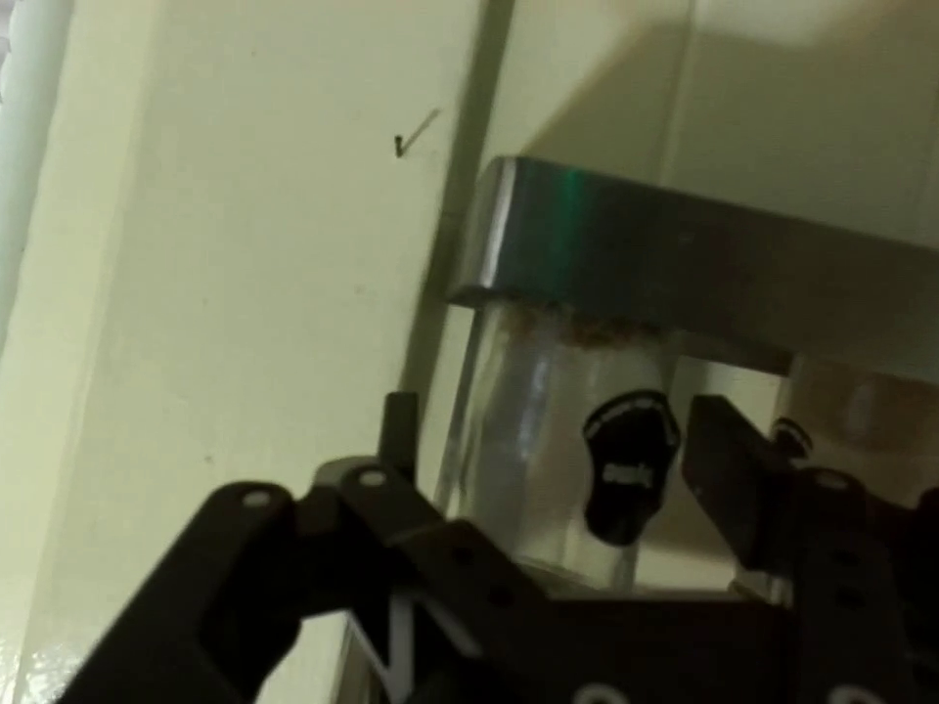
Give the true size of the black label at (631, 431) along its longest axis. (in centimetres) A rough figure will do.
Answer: About 3 cm.
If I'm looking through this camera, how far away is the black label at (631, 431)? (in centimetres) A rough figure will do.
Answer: About 14 cm.
